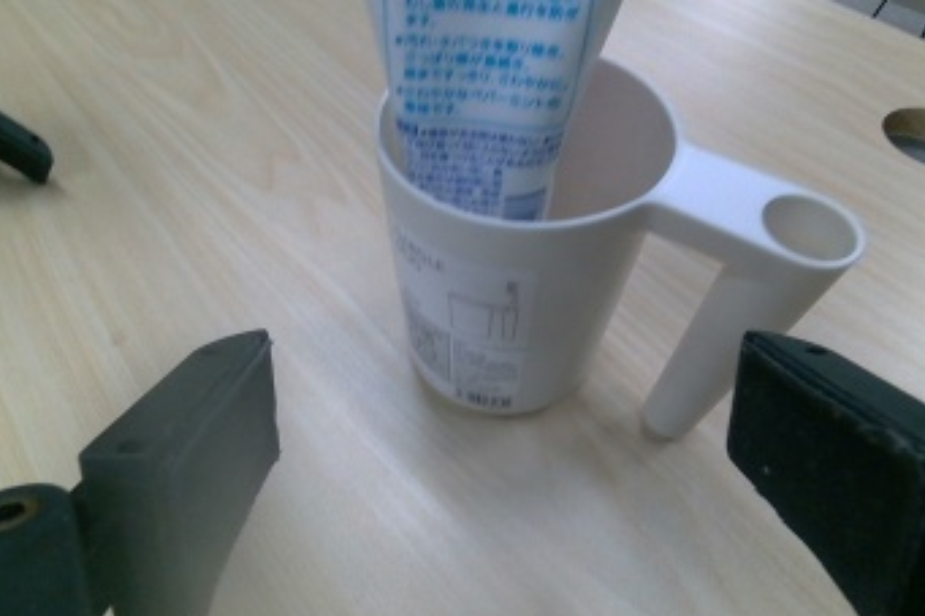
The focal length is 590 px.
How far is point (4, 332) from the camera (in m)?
0.229
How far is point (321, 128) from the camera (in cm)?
29.6
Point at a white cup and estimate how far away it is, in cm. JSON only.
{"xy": [508, 283], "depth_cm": 14.1}
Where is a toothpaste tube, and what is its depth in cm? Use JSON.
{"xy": [486, 61], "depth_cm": 12.1}
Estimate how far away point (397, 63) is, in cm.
12.2
